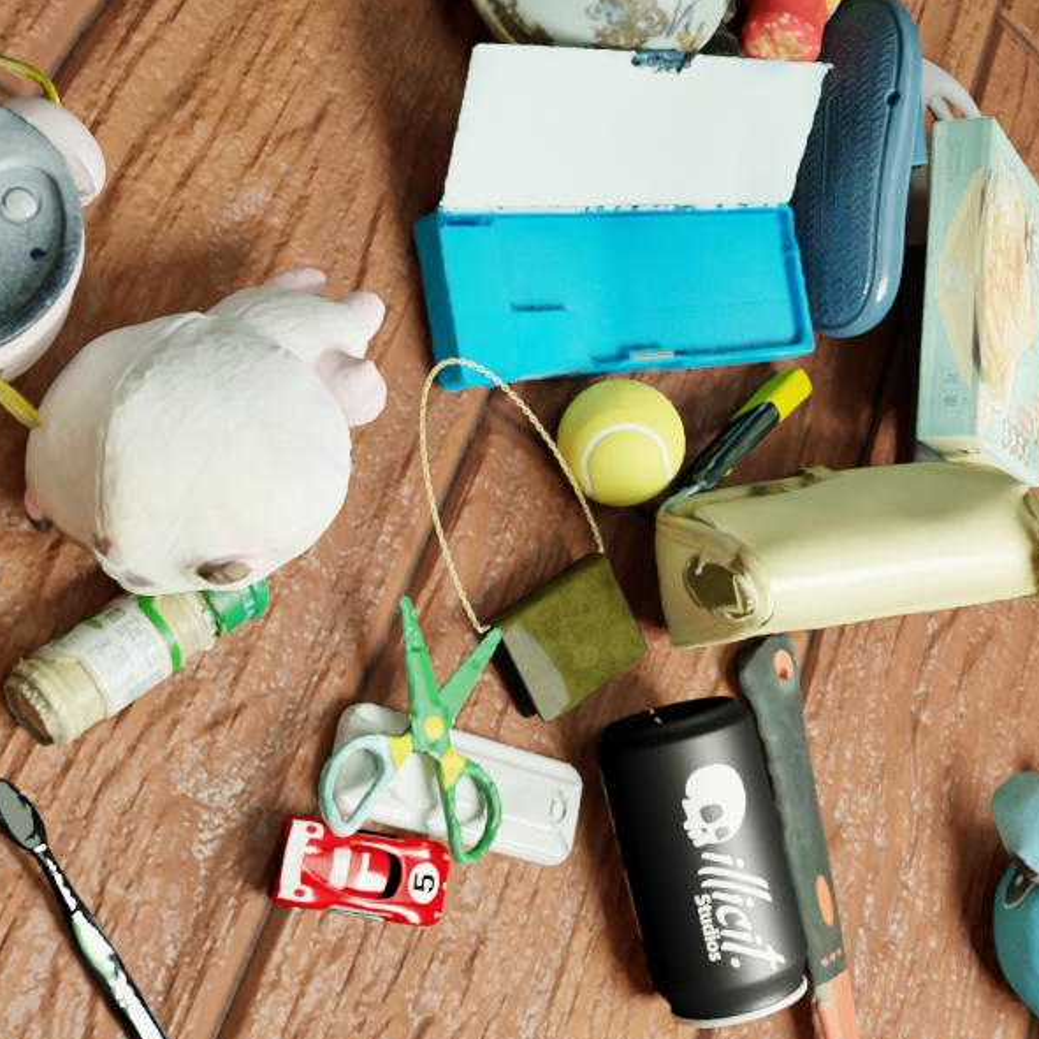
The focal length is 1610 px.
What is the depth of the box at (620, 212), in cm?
86.1
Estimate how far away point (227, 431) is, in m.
0.62
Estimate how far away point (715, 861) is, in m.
0.76
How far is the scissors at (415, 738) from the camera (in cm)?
72.8
